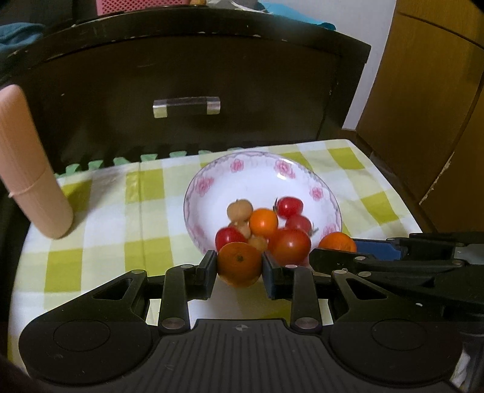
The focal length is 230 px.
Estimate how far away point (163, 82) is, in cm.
25.4
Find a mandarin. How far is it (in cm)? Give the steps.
Pixel: (240, 263)
Opposite edges: (239, 241), (239, 287)
Size in the image = 287 − 241 = 46 px
Actual size ≈ 3.0 cm
Distance = focal length × actual size / size in the image = 230 × 3.0 / 46 = 15.0 cm
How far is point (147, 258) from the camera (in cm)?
22.9
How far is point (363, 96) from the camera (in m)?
0.77
